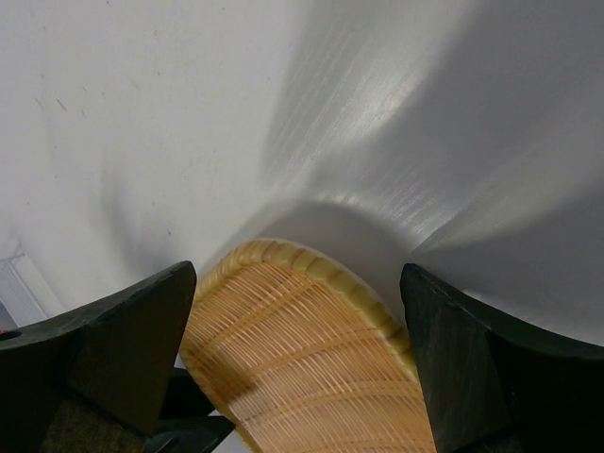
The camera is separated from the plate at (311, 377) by 20 centimetres.
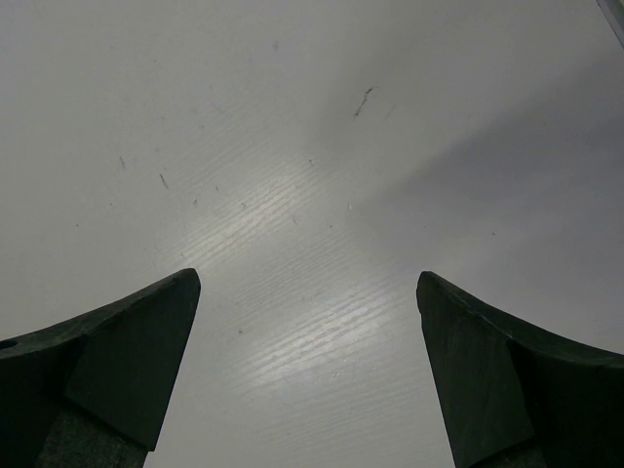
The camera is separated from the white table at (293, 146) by 24 centimetres.
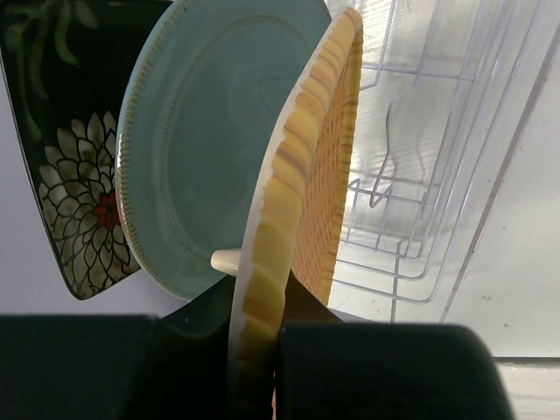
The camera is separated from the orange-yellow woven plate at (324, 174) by 19 centimetres.
